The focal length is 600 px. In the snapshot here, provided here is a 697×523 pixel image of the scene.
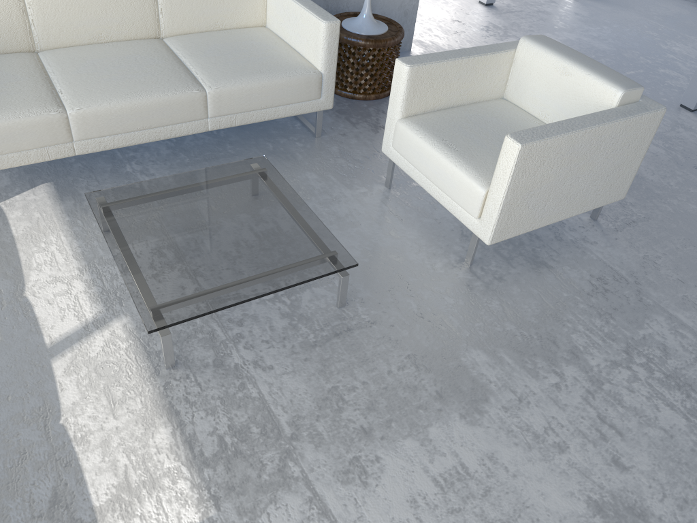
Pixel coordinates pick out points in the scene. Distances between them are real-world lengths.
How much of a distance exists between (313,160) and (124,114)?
884 millimetres

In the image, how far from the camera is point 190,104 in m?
2.59

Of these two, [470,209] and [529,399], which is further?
[470,209]

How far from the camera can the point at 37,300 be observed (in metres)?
2.07

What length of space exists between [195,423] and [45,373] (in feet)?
1.66

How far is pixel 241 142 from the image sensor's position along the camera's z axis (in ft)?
9.82

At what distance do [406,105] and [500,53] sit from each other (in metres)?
0.51

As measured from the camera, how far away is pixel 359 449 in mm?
1757

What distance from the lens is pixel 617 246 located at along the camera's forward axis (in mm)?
2641

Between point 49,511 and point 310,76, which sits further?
point 310,76

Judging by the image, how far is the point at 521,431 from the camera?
6.10 feet

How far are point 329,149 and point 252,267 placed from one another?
3.88 feet

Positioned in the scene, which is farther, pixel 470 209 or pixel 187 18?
pixel 187 18

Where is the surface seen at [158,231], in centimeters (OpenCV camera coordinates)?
(-67, -11, 212)

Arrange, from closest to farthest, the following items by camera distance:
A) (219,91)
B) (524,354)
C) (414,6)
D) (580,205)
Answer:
(524,354)
(580,205)
(219,91)
(414,6)

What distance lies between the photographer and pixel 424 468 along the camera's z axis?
1.73m

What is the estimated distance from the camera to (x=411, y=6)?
3912mm

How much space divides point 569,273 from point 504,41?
8.53ft

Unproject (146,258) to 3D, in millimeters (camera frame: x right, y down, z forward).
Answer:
(-671, -10, 2006)

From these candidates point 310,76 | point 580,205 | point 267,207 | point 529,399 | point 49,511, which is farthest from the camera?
point 310,76

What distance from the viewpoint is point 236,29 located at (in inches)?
123

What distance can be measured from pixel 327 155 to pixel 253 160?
55 centimetres

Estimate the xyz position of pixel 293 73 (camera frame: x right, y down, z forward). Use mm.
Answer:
(-253, -867, 2790)
